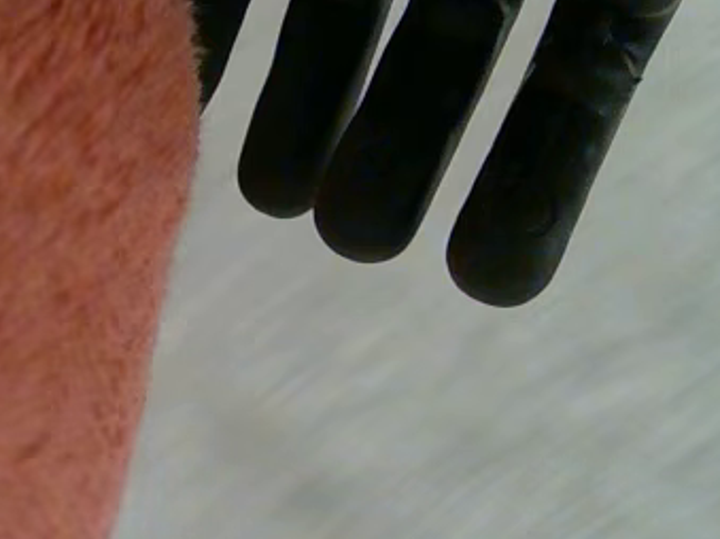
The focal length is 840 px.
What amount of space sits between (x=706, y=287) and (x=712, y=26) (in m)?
0.163

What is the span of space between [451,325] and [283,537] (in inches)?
6.91

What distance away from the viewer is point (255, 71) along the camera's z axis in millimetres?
574

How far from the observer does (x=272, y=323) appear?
55.5 cm

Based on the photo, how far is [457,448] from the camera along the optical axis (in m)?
0.538

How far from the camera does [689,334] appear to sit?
0.534 metres

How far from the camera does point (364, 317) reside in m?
0.551

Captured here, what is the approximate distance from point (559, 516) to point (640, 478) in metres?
0.053

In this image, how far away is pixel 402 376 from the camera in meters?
0.545

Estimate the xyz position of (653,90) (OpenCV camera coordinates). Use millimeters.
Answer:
(181, -112, 550)

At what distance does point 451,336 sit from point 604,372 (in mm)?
94

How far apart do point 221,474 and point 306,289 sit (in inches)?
5.33

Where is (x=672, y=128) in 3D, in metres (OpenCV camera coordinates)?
(0.191, -0.087, 0.547)

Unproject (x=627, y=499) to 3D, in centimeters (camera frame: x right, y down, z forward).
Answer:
(16.0, 13.9, 52.8)

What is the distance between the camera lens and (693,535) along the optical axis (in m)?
0.523

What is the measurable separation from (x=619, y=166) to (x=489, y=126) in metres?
0.083

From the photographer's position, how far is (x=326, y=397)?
1.798ft

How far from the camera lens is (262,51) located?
1.884ft
